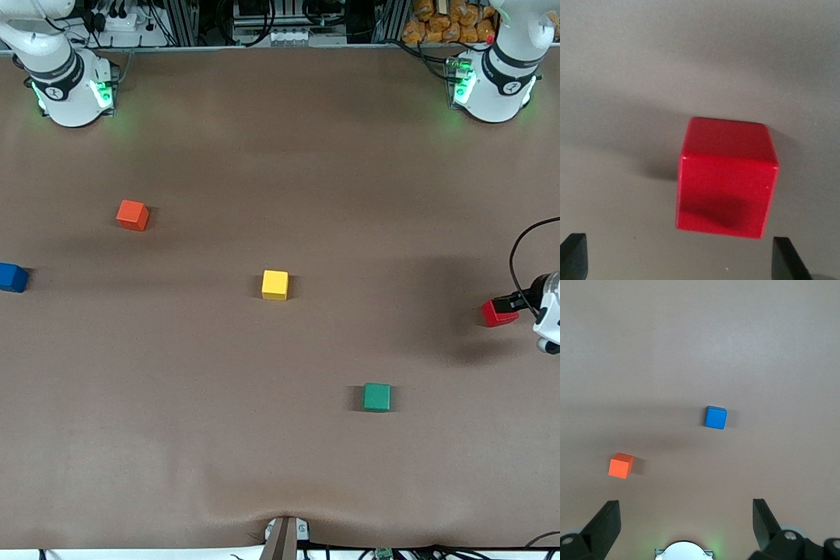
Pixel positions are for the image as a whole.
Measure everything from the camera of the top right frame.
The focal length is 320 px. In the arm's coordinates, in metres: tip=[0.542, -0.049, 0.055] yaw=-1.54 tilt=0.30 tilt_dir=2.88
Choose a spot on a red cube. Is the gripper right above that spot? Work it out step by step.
Red cube: pixel (727, 177)
Going straight down, the gripper lands at: (684, 233)
Gap right in the picture ~ 0.024 m
Gap up in the picture ~ 0.037 m
Picture right, in the arm's axes = (cos(yaw), sin(yaw)) = (cos(-1.54), sin(-1.54)) = (0.031, -1.000)
Picture up, in the arm's axes = (-sin(yaw), cos(yaw)) = (1.000, 0.031)
Move = gap right * picture right + gap up * picture up = 0.024 * (0.031, -1.000) + 0.037 * (1.000, 0.031) = (0.038, -0.023) m
Goal = tip + move = (0.542, -0.049) + (0.038, -0.023) = (0.580, -0.072) m
Length of the move = sqrt(0.038**2 + (-0.023)**2) = 0.044 m
Lined up (within 0.02 m)? 0.044 >= 0.02, so no
